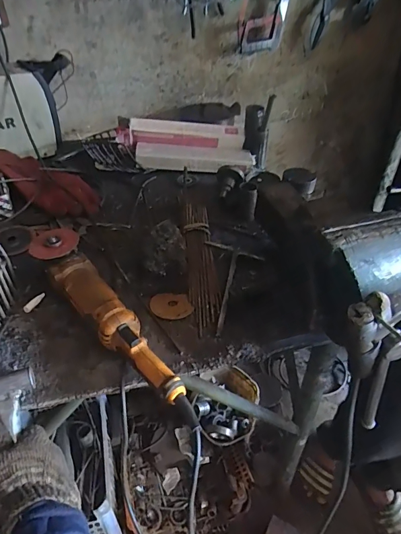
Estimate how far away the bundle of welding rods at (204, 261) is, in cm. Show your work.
Opposite edges: (191, 202), (209, 335)
Actual size ≈ 25.3 cm
Size in the image = √((209 − 191)² + (335 − 202)²) = 134 px
Focal length ≈ 380 px
Depth = focal length × actual size / size in the image = 380 × 25.3 / 134 = 71.7 cm
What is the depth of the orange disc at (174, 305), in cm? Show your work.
Opposite edges: (149, 307), (193, 307)
Actual size ≈ 7.5 cm
Size in the image = 193 − 149 = 44 px
Depth = focal length × actual size / size in the image = 380 × 7.5 / 44 = 64.8 cm
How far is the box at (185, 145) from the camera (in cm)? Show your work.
Opposite edges: (121, 143), (247, 151)
Actual size ≈ 33.5 cm
Size in the image = √((247 − 121)² + (151 − 143)²) = 126 px
Depth = focal length × actual size / size in the image = 380 × 33.5 / 126 = 101.0 cm
